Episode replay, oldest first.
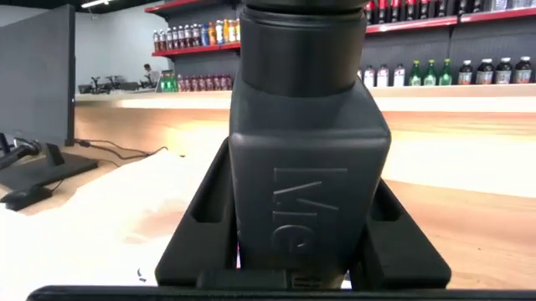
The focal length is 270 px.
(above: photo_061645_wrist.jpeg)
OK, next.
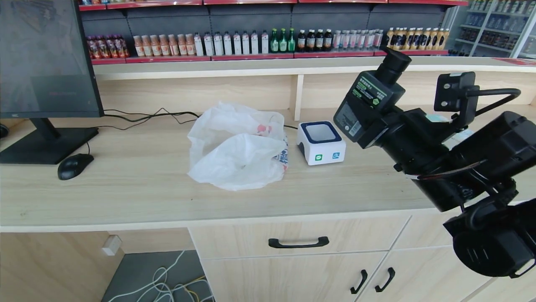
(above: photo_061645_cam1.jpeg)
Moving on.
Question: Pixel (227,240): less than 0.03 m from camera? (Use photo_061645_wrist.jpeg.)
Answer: Nope

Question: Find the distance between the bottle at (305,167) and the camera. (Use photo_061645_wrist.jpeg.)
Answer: 0.062 m

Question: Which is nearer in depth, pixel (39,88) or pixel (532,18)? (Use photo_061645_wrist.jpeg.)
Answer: Pixel (39,88)

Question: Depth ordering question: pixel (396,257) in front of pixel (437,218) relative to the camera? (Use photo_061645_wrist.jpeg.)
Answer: Yep

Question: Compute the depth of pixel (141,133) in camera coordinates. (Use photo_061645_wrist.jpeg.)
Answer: 0.790 m

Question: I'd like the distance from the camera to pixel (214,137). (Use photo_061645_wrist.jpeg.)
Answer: 0.669 m

